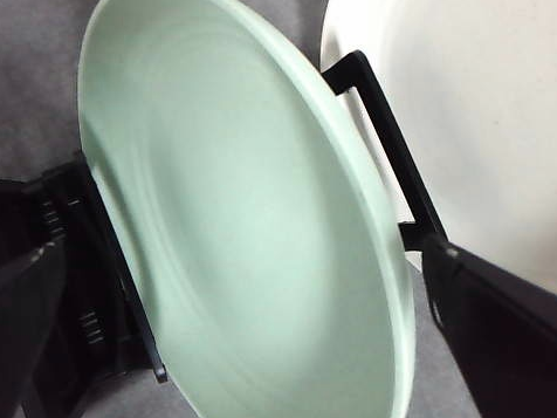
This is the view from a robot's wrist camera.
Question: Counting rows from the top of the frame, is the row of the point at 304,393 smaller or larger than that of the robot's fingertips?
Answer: larger

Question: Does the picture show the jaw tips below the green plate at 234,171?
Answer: yes

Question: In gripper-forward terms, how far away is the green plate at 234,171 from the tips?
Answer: approximately 9.4 cm

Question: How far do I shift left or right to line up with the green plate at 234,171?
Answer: 0.6 cm to the left

